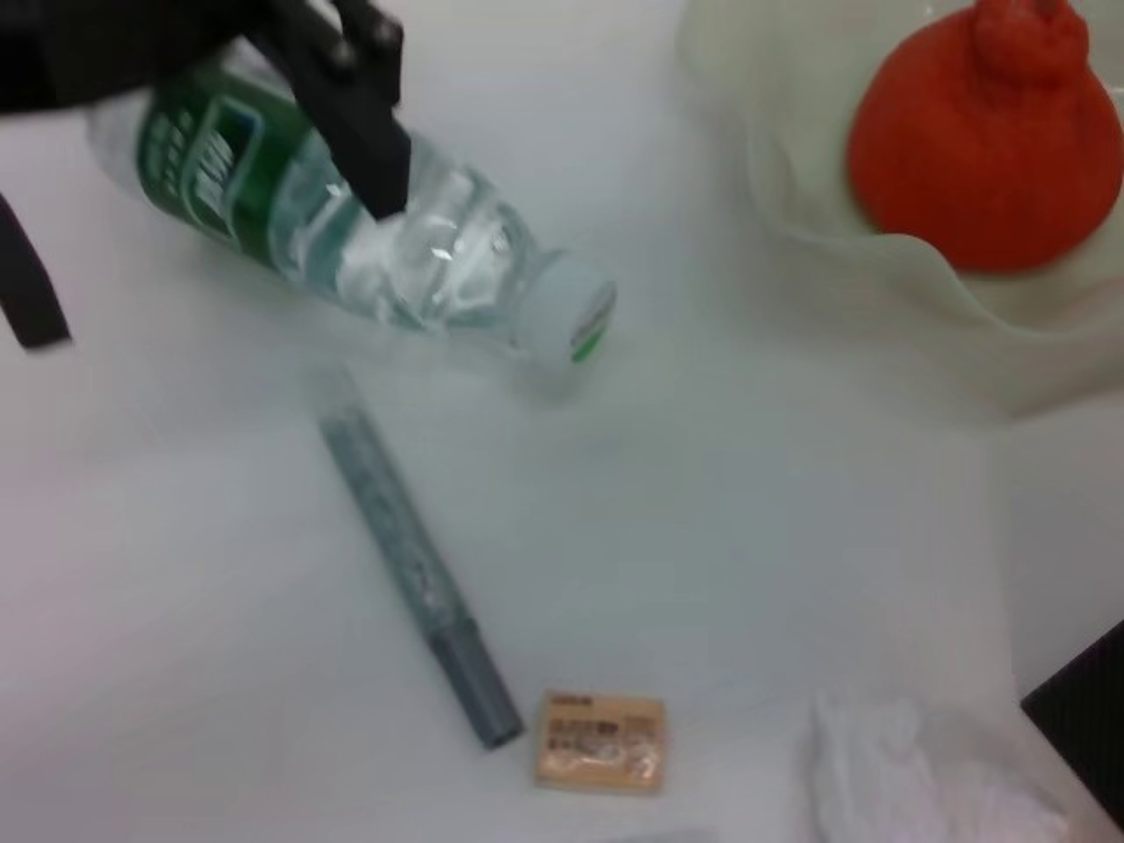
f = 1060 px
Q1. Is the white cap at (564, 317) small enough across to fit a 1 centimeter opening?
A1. nope

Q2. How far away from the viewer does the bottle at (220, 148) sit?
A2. 0.314 meters

